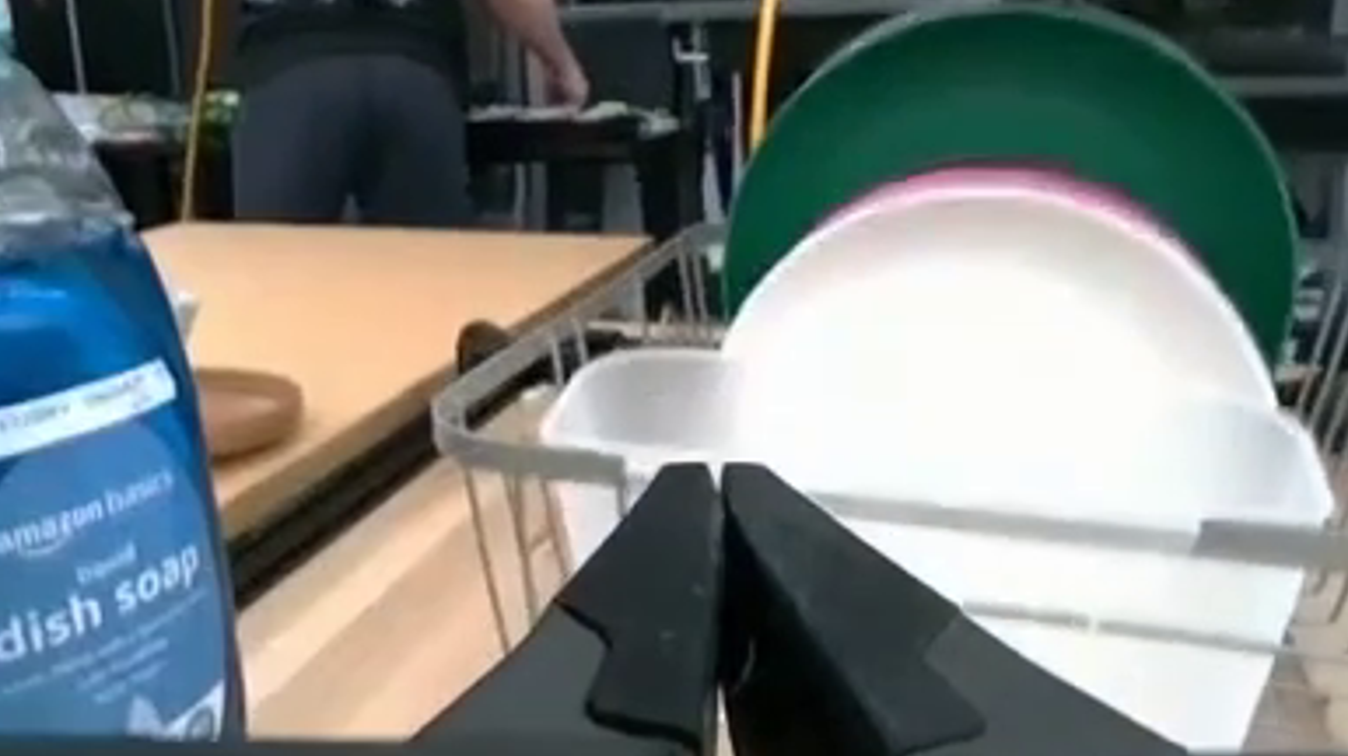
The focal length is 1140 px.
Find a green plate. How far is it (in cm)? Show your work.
Position in the image: (1034, 85)
Opposite edges: (760, 143), (1283, 191)
Size in the image = √((1283 - 760)² + (191 - 143)²) = 525 px
True size ≈ 22.7 cm
Depth = focal length × true size / size in the image = 1140 × 22.7 / 525 = 49.3 cm
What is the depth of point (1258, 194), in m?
0.486
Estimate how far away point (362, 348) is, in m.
0.967
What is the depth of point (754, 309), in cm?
42.3
